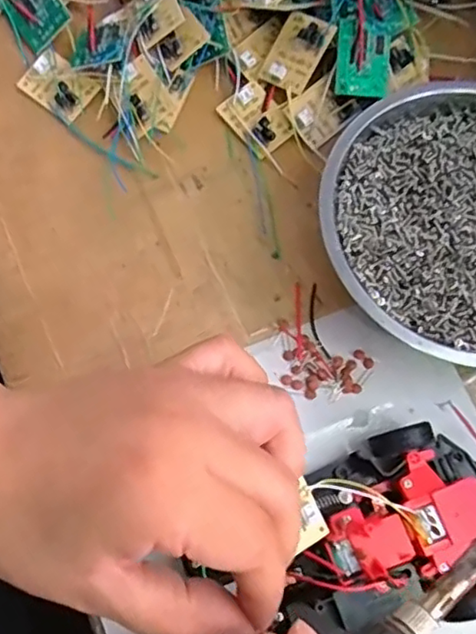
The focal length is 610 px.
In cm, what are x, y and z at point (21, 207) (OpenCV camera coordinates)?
(-11.9, -6.0, 33.0)

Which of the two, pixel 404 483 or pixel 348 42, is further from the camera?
pixel 348 42

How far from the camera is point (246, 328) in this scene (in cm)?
32.1

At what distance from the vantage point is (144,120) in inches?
13.34

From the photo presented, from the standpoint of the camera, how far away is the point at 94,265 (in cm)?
32.2

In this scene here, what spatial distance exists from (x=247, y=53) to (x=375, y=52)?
71mm

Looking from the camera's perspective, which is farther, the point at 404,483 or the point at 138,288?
the point at 138,288

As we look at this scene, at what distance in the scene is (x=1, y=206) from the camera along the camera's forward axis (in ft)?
1.077

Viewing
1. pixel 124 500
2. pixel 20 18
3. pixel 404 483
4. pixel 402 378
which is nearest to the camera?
pixel 124 500

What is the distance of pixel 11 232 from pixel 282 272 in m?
0.148

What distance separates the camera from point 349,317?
0.328 metres

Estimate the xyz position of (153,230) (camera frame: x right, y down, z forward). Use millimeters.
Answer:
(-46, -47, 332)

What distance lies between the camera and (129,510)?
0.158m

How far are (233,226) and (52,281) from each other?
0.102 m

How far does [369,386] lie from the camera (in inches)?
12.40

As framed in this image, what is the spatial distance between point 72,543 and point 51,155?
0.799 ft

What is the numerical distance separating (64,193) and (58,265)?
0.140 feet

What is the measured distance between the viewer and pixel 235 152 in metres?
0.348

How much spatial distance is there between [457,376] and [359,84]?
16.9 cm

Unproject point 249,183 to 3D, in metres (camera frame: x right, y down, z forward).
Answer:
(0.006, -0.074, 0.345)

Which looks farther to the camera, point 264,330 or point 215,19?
point 215,19

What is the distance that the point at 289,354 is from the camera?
31.7 centimetres

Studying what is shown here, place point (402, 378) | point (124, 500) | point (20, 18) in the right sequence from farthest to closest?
point (20, 18)
point (402, 378)
point (124, 500)
